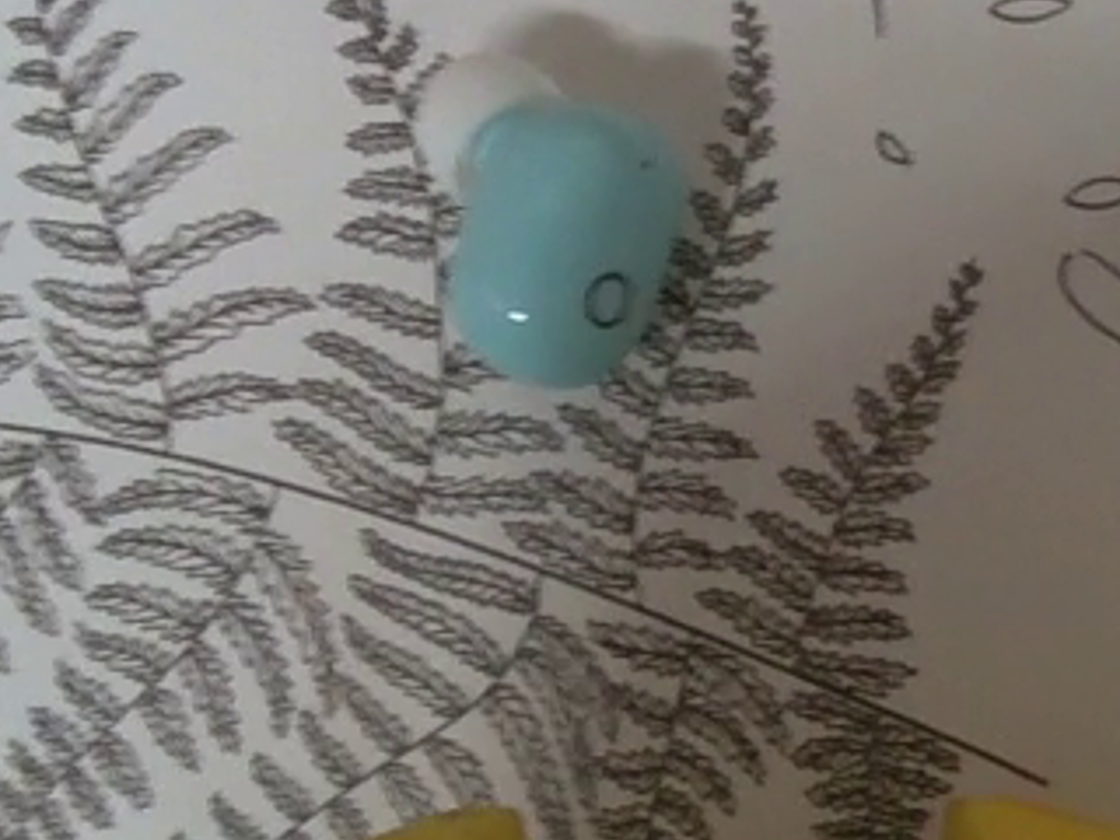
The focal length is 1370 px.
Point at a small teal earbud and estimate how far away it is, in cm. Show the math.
Location: (575, 187)
Edge pixels: (564, 98), (569, 385)
Span in the image = sqrt((569 - 564)^2 + (385 - 98)^2) = 287 px
True span ≈ 2.2 cm
Depth = focal length * true span / span in the image = 1370 * 2.2 / 287 = 10.5 cm
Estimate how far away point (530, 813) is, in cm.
10.7
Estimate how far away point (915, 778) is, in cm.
10.0
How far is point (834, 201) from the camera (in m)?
0.107
